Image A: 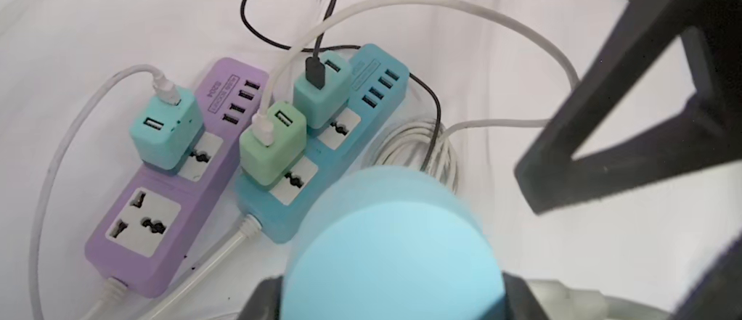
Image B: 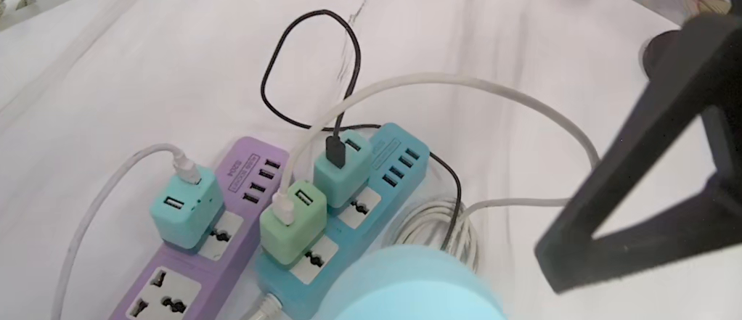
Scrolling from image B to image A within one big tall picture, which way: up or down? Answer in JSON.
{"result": "down"}
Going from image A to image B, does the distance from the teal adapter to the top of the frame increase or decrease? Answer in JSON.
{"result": "increase"}
